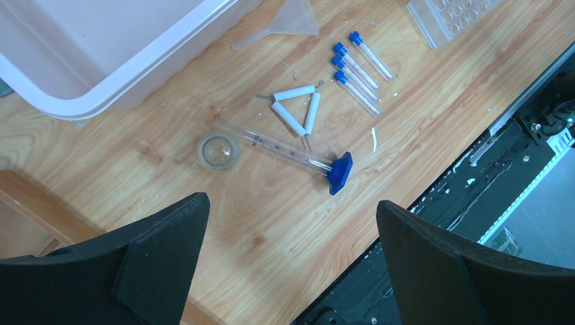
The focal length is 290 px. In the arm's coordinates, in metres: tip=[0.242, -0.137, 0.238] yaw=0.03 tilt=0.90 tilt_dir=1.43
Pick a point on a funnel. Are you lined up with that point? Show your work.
Funnel: pixel (294, 22)
Going straight down, the gripper lands at: (255, 181)
Gap right in the picture ≈ 0.042 m
Gap up in the picture ≈ 0.202 m
Picture right, in the arm's axes = (cos(yaw), sin(yaw)) = (cos(0.03), sin(0.03)) = (1.000, 0.030)
Picture up, in the arm's axes = (-sin(yaw), cos(yaw)) = (-0.030, 1.000)
Move = gap right · picture right + gap up · picture up = 0.042 · (1.000, 0.030) + 0.202 · (-0.030, 1.000) = (0.036, 0.203) m
New position = tip + move = (0.242, -0.137) + (0.036, 0.203) = (0.278, 0.066) m
Length of the move = √(0.036² + 0.203²) = 0.206 m
Lined up (within 0.02 m)? 0.206 ≥ 0.02, so no
